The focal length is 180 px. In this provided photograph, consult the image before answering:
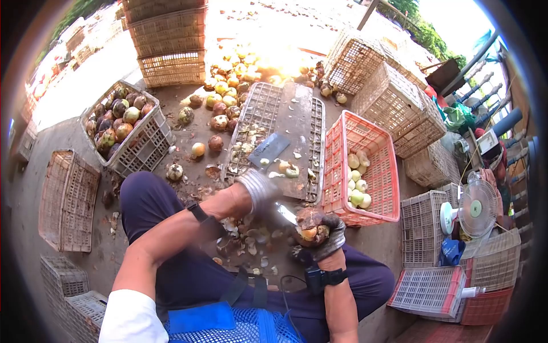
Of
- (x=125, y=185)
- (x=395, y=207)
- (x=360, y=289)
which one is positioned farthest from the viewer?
(x=395, y=207)

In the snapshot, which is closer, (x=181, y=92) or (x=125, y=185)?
(x=125, y=185)

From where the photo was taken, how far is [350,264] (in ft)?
1.335

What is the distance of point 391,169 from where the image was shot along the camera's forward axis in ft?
2.479

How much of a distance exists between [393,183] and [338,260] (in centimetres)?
60.8

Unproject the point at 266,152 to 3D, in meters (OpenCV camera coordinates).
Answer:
(-0.020, -0.091, 0.565)

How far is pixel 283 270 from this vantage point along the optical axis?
0.716 meters

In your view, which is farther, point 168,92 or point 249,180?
point 168,92

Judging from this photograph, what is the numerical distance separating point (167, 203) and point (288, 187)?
0.353 m

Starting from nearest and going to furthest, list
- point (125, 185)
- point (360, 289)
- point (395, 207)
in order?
point (125, 185), point (360, 289), point (395, 207)

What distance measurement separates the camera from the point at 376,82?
808mm

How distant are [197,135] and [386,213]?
3.348 ft

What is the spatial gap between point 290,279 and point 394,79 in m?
1.181

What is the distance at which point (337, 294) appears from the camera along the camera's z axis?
1.051 feet

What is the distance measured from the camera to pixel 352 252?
47.3 cm

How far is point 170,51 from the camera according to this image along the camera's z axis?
0.655 m

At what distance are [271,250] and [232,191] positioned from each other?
478 millimetres

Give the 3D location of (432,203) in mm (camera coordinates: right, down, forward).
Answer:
(971, 134, 727)

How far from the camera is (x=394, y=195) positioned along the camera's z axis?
701mm

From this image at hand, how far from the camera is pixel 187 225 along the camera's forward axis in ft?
0.948

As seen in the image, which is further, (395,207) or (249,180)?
(395,207)

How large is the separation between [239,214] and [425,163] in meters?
1.307

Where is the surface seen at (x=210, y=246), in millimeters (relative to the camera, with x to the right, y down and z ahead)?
(-271, 283, 692)
